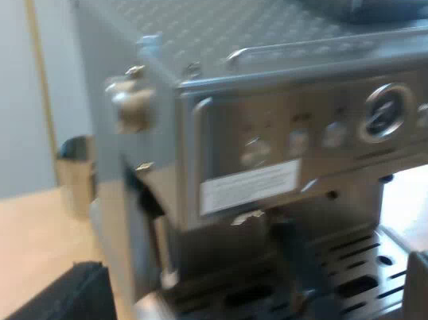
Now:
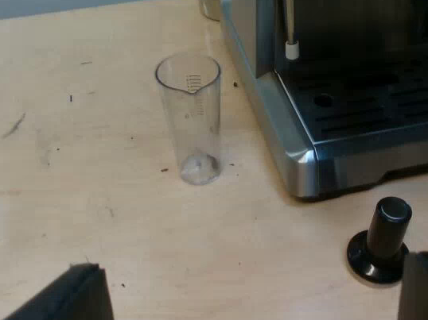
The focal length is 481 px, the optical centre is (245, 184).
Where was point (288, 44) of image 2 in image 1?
[167, 273]
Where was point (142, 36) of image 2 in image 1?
[2, 244]
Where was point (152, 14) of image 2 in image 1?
[13, 216]
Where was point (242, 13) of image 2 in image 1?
[115, 234]
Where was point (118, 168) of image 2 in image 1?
out of view
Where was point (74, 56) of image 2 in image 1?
out of view
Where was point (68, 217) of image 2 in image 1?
out of view
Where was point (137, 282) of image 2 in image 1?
out of view
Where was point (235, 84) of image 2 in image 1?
hidden
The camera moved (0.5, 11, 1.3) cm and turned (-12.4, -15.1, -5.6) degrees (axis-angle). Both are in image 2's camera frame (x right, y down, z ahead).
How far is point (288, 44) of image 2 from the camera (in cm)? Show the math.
Match in image 1: (167, 273)
Lens distortion: small
With the camera's turn undone = (167, 273) rotated by (12.4, 15.1, 5.6) degrees = (292, 165)
Parallax in y = 165 − 44 = 121 px
Pixels from centre = 165 − 184 = -19 px
Depth = (focal length × move down − pixels from centre × move ahead) / parallax = (481 × 11 − (-19) × 1.3) / 121 = (5291 − (-24.7)) / 121 = 5315.7 / 121 = 43.9 cm
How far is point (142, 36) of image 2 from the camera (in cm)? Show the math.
Match in image 1: (2, 244)
Lens distortion: small
With the camera's turn undone = (2, 244) rotated by (12.4, 15.1, 5.6) degrees = (146, 122)
Parallax in y = 122 − 36 = 86 px
Pixels from centre = 122 − 184 = -62 px
Depth = (focal length × move down − pixels from centre × move ahead) / parallax = (481 × 11 − (-62) × 1.3) / 86 = (5291 − (-80.6)) / 86 = 5371.6 / 86 = 62.5 cm
